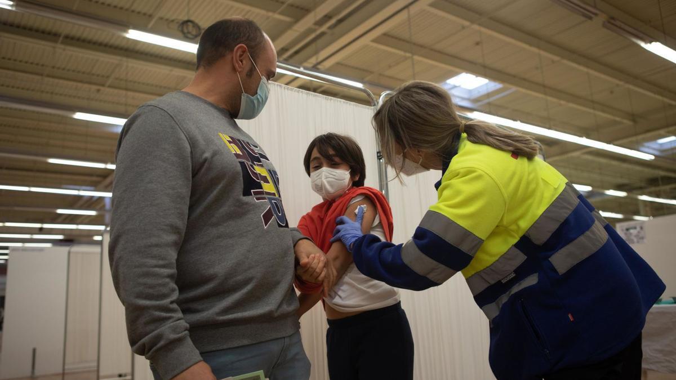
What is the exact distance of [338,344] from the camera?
1.90 m

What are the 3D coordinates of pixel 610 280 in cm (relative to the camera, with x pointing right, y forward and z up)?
(69, 130, -23)

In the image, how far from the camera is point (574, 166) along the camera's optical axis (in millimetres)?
16016

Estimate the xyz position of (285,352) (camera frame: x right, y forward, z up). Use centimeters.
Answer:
(-13, 127, -40)

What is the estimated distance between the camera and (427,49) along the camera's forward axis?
8305 millimetres

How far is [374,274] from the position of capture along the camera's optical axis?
1.49m

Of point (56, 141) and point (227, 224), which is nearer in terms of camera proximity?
point (227, 224)

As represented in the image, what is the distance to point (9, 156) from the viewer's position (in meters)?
10.1

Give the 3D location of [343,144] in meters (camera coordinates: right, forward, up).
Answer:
(0.02, 2.12, 0.19)

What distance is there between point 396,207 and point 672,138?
13.8 meters

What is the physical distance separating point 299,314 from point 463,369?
7.01ft

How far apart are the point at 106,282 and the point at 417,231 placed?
4.53m

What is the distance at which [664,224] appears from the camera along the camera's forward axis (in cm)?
691

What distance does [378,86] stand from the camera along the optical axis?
23.2ft

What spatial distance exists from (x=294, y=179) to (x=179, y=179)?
147 cm

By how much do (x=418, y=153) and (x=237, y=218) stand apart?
0.66 meters

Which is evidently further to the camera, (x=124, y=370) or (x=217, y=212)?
(x=124, y=370)

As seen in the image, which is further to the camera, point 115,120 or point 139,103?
point 139,103

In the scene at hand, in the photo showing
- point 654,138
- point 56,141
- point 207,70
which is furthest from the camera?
point 654,138

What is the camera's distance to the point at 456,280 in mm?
3535

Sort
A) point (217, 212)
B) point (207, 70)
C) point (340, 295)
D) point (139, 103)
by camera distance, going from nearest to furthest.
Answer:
point (217, 212) < point (207, 70) < point (340, 295) < point (139, 103)

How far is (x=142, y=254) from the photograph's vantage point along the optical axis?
3.38ft

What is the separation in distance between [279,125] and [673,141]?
14973 millimetres
